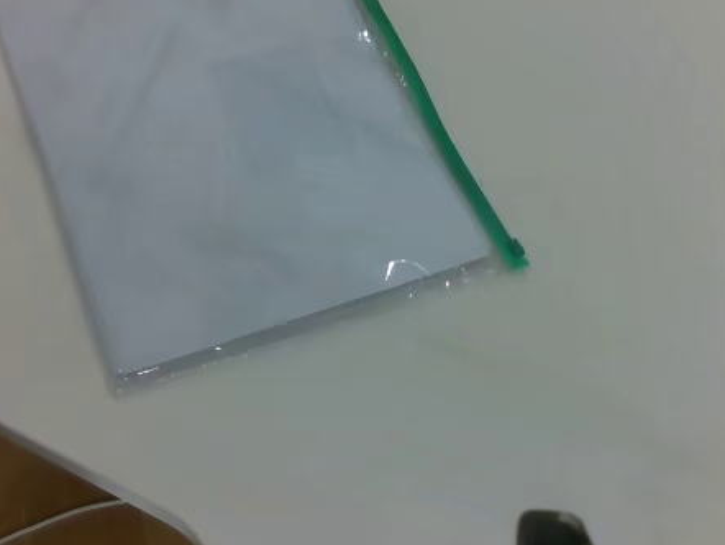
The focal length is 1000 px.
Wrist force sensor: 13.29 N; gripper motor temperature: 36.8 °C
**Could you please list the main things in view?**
Clear zip bag, white paper-like sheet, pale tabletop, brown floor, pale cable-like line, dark object at bottom edge

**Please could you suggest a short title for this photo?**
Zip Folder on a Pale Table

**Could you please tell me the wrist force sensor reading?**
13.29 N

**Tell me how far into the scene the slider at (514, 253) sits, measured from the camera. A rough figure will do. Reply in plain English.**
Estimated at 56 cm.

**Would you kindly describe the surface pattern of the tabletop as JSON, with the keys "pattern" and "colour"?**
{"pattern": "plain", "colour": "off-white"}

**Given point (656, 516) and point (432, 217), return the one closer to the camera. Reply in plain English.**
Point (656, 516) is closest.

